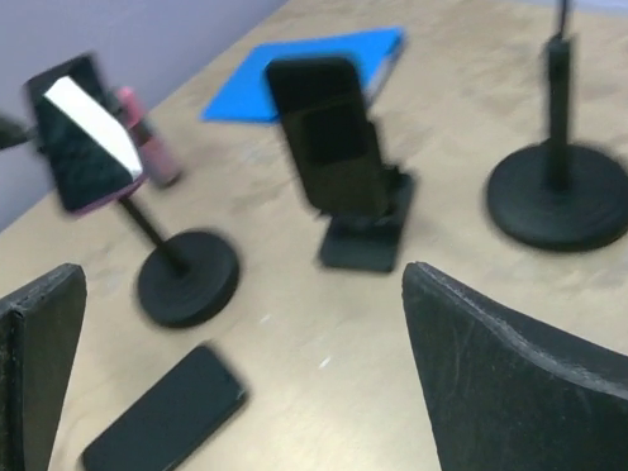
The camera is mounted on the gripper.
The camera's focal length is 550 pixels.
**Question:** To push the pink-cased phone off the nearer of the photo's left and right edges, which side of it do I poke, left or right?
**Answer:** right

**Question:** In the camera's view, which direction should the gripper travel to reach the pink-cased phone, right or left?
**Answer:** left

